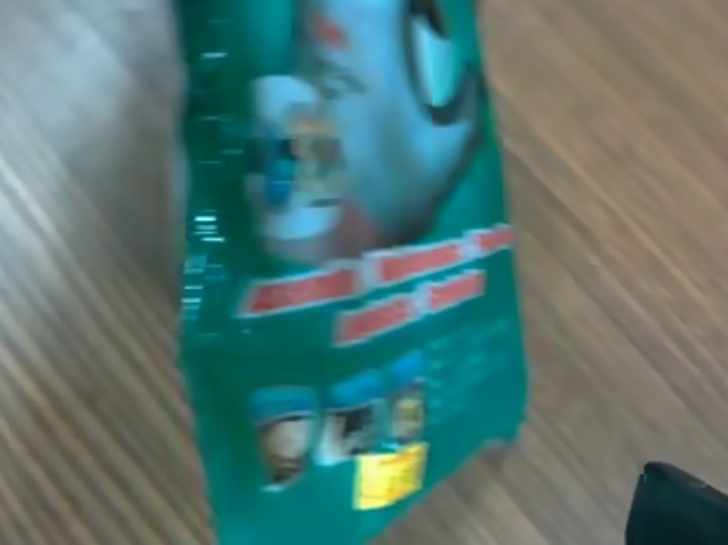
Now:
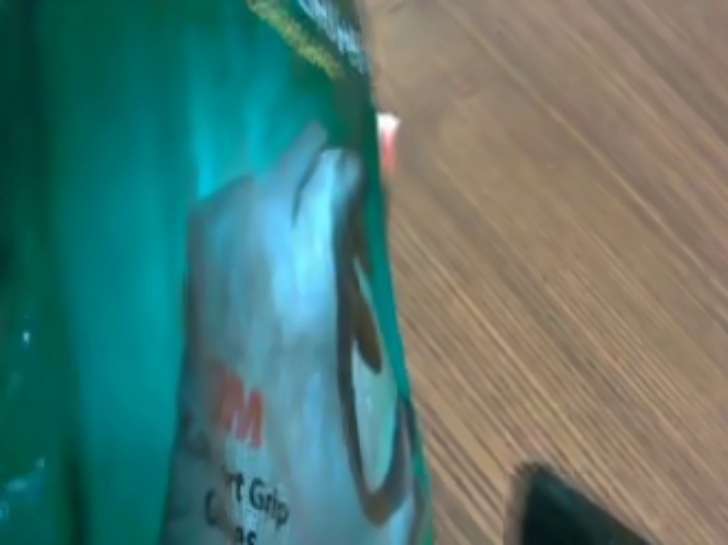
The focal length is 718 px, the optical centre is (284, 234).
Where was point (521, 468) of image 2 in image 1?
[598, 165]
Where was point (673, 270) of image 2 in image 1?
out of view
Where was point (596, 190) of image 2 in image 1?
out of view
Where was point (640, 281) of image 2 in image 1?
[712, 5]
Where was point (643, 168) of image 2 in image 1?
out of view
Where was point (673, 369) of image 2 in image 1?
out of view
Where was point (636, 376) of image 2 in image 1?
[702, 83]
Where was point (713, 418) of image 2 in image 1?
out of view
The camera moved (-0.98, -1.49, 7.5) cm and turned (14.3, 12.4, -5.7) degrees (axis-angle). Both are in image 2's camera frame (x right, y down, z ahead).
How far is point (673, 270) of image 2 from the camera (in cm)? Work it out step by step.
In image 1: out of view, so can't triangulate
Estimated depth ≈ 21.7 cm
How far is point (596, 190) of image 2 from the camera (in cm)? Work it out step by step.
In image 1: out of view, so can't triangulate
Estimated depth ≈ 22.1 cm
